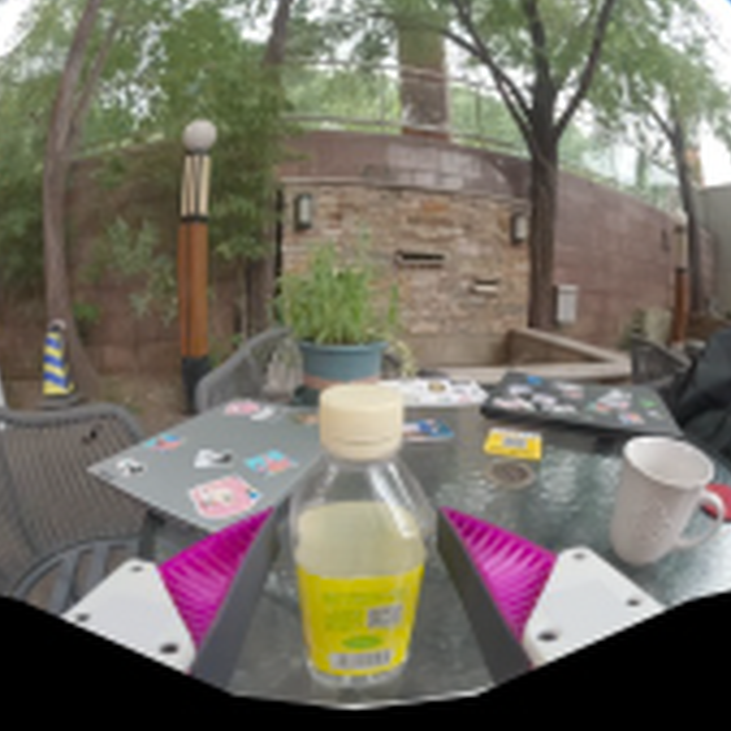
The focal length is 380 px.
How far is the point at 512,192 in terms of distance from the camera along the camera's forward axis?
3.669m

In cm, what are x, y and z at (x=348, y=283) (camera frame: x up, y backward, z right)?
(13.5, -61.1, -2.8)

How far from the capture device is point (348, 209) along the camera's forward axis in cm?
329.8

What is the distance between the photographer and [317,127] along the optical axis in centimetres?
313.3

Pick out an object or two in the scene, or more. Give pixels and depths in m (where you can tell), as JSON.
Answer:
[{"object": "bottle", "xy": [361, 551]}, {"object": "potted plant", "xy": [335, 317], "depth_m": 0.588}, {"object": "brick wall", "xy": [413, 231], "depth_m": 3.466}, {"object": "glass table", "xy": [564, 469]}]

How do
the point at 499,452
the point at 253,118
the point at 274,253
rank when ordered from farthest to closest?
the point at 274,253
the point at 253,118
the point at 499,452

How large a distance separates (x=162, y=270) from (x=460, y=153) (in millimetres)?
3132

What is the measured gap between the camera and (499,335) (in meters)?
3.893

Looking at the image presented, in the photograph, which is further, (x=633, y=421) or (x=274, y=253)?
(x=274, y=253)

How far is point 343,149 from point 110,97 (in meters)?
2.390

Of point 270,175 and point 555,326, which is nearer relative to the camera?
point 270,175

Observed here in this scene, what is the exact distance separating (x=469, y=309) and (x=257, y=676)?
384.1 centimetres

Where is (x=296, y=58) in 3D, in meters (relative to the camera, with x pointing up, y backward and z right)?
(3.139, -2.830, -0.684)

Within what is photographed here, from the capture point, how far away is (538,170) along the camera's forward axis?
137.23 inches

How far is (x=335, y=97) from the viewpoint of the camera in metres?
3.074

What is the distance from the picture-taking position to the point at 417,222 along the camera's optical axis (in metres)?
3.454

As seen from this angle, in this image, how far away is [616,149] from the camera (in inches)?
142.83

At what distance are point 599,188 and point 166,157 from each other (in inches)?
191.84
